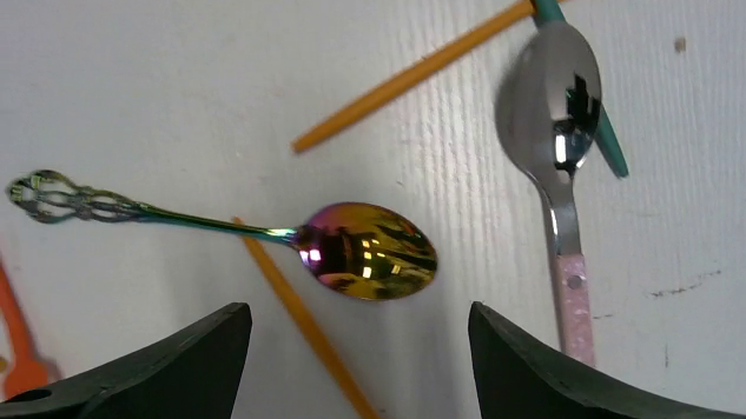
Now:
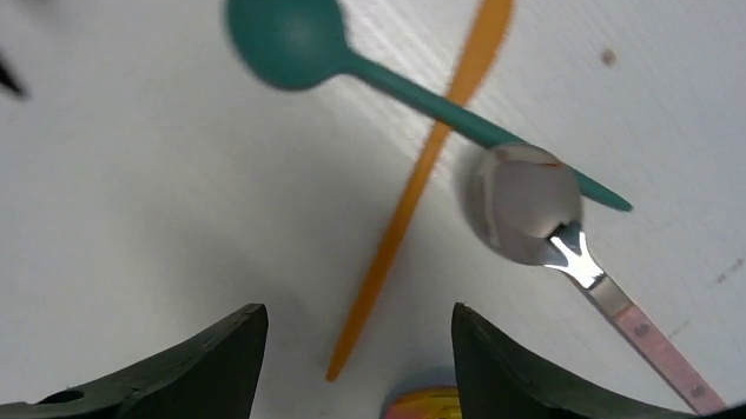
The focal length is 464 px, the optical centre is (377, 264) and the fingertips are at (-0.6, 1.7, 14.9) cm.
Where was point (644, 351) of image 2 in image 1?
[562, 303]
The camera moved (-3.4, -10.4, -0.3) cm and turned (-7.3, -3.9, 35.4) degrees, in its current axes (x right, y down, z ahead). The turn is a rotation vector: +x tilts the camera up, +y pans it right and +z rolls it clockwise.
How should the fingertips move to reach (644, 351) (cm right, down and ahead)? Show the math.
Same point in image 1: (562, 303)
Lens distortion: small
With the camera's turn undone = (562, 303) rotated by (7.3, 3.9, -35.4) degrees = (570, 119)
Parallax in y = 119 − 351 = -232 px
Pixels from centre = 119 − 264 = -145 px
Depth = (focal length × move down − pixels from centre × move ahead) ÷ parallax = (464 × (-10.4) − (-145) × (-0.3)) ÷ (-232) = (-4825.6 − 43.5) ÷ (-232) = -4869.1 ÷ (-232) = 21.0 cm
Right of the camera = (x − centre x) × depth ÷ focal length = (644 − 377) × 21.0 ÷ 464 = 12.1 cm
Down from the camera = (y − centre y) × depth ÷ focal length = (351 − 264) × 21.0 ÷ 464 = 3.9 cm
From the fingertips = (right, down, depth) − fingertips = (12.1, 3.9, 21.0) − (-0.6, 1.7, 14.9) = (12.7, 2.2, 6.1) cm
Would the fingertips close on that exact spot? no
